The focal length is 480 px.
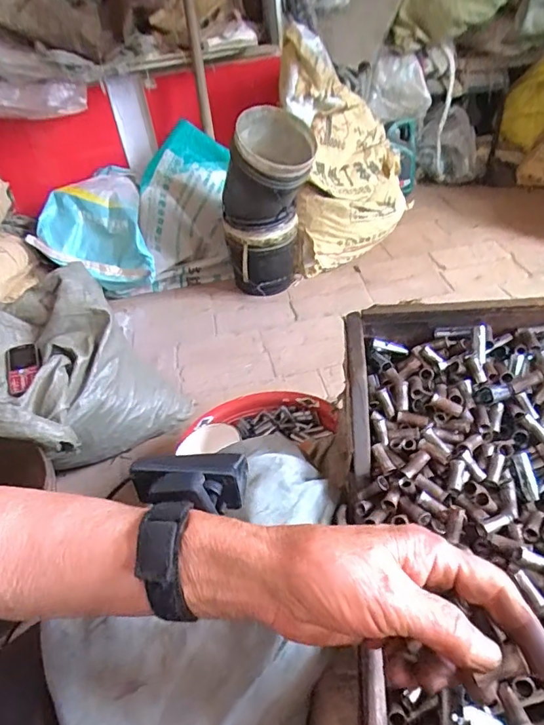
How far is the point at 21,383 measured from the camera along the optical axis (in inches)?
33.45

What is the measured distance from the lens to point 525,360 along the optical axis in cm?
42.0

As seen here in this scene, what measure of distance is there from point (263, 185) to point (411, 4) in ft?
4.06

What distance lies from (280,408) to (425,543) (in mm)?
729

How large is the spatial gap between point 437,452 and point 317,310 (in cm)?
106.9

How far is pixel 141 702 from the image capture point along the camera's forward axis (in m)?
0.31

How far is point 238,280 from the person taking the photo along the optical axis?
1.55 m

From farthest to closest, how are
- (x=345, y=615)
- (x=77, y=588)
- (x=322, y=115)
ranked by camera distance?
(x=322, y=115)
(x=77, y=588)
(x=345, y=615)

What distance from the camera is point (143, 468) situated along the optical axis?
0.992 feet

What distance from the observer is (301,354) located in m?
1.24

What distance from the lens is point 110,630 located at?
0.34m

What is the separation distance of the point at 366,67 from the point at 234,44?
0.64m

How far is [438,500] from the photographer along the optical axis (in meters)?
0.36

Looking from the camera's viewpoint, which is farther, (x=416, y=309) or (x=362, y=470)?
(x=416, y=309)

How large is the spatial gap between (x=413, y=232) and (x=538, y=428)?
4.952 ft

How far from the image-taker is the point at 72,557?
0.27 meters

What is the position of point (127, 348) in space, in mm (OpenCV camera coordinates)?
(-302, -29, 1001)

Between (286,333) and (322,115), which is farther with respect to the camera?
(322,115)

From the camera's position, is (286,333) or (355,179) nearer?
(286,333)

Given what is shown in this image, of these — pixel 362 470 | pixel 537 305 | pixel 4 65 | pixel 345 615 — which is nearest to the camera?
pixel 345 615

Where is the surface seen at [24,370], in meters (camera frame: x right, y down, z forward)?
(-0.445, 0.014, 0.861)

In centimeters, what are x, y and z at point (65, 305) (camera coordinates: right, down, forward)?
(-38.9, -10.7, 90.1)

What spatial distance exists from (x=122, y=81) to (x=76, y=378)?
1064mm
